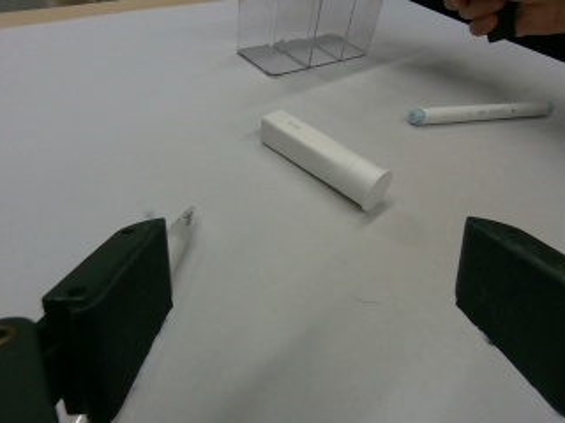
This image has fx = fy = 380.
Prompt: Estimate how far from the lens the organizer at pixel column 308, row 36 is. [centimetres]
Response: 33.3 centimetres.

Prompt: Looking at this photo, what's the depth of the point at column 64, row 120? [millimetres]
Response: 253 millimetres.

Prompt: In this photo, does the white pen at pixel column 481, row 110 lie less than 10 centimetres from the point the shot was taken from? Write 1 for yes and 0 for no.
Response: 0

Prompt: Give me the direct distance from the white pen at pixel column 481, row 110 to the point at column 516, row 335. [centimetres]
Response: 28.5 centimetres.

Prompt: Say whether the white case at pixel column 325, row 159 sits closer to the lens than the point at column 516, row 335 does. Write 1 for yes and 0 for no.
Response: 0

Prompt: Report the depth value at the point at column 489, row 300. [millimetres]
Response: 86 millimetres.

